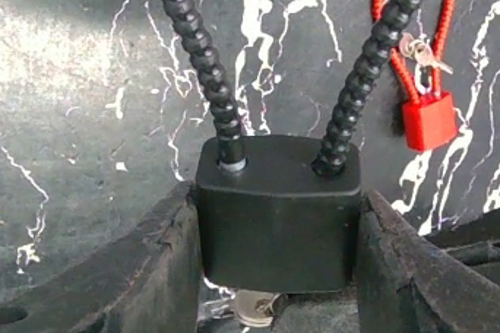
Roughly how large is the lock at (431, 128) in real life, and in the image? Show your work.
True size: about 3.6 cm
Edge pixels: (424, 95), (435, 148)
Apparent size = sqrt((435 - 424)^2 + (148 - 95)^2) = 54 px
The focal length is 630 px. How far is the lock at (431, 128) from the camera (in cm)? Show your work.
Distance from the camera = focal length * true size / apparent size = 630 * 3.6 / 54 = 42.0 cm
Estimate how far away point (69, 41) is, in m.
0.289
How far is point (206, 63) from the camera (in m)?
0.120
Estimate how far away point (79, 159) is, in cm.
31.2
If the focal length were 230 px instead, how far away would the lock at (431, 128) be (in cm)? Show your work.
Distance from the camera = focal length * true size / apparent size = 230 * 3.6 / 54 = 15.3 cm
